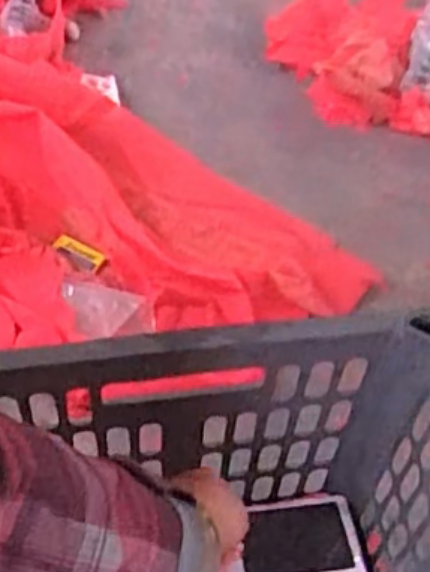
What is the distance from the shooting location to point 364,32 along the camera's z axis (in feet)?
3.58

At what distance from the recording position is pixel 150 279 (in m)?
0.85

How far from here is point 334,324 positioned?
514mm

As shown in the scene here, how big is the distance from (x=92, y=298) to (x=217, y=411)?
32.9cm

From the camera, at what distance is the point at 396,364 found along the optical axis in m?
0.54

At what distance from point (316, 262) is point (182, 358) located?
40.0 cm

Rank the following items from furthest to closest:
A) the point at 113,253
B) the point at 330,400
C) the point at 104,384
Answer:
the point at 113,253 → the point at 330,400 → the point at 104,384

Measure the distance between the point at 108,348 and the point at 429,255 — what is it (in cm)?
54.5

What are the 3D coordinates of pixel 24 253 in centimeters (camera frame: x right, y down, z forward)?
(-19.6, -3.2, 86.7)

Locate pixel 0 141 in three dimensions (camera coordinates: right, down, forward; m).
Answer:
(-0.235, -0.156, 0.938)

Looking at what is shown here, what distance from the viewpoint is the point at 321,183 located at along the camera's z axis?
1011 millimetres

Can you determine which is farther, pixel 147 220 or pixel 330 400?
pixel 147 220

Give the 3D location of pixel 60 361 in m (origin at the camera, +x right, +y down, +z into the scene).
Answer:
(-0.093, 0.046, 0.497)

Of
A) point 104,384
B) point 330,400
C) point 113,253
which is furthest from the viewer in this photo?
point 113,253

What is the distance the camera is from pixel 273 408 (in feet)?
1.87

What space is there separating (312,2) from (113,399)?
72.3 centimetres

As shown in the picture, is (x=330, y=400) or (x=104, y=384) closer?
(x=104, y=384)

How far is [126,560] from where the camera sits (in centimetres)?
40.4

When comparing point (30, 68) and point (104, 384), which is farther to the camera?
point (30, 68)

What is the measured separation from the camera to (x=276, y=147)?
1051mm

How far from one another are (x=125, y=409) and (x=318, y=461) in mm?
187

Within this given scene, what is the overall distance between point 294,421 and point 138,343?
0.482 ft

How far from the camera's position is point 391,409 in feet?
1.93
